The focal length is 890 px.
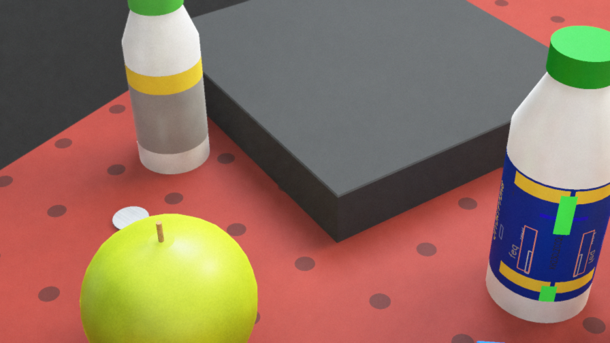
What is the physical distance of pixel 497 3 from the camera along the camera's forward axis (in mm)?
701

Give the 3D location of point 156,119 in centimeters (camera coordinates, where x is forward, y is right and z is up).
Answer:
(50.9, -8.5, 3.0)

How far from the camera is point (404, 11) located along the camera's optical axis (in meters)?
0.621

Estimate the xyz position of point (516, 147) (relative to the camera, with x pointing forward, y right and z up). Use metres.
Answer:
(0.393, 0.093, 0.011)

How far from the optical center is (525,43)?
0.585m

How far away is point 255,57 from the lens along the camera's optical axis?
0.574 metres

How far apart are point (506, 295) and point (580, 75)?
12.6 cm

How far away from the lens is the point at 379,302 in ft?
1.471

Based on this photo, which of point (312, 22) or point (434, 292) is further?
point (312, 22)

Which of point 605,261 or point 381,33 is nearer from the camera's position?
point 605,261

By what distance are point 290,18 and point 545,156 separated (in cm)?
28.0

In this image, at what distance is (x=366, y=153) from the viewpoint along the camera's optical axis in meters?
0.491

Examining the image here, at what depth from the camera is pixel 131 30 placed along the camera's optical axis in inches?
19.08

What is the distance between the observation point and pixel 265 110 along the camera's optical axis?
1.724 ft

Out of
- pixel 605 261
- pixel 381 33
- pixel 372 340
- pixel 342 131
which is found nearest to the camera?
pixel 372 340

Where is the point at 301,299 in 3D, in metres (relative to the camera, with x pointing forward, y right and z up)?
(0.450, -0.002, -0.065)

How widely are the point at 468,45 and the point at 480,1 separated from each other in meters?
0.135

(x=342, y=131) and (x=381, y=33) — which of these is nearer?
(x=342, y=131)

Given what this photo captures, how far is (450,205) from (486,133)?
0.046 meters

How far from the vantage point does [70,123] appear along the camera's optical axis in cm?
99.5

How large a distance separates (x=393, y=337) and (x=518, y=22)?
0.335 meters

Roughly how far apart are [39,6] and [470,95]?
531mm

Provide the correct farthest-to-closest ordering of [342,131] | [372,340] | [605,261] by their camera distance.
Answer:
[342,131] → [605,261] → [372,340]
